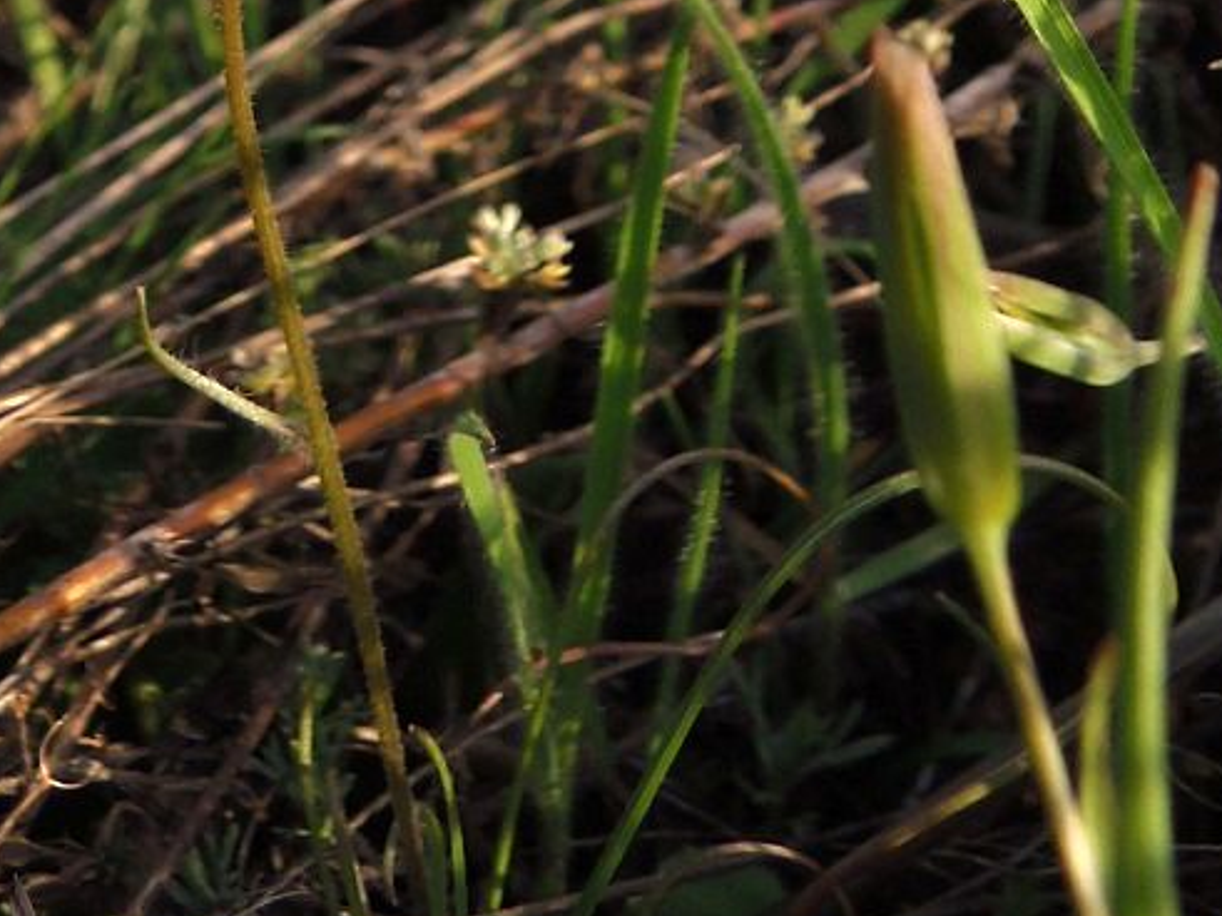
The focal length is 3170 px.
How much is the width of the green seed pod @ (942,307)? 0.5 centimeters
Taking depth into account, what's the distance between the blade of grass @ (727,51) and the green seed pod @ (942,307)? 4.4 centimeters
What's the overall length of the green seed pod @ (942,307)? 2.4 centimeters
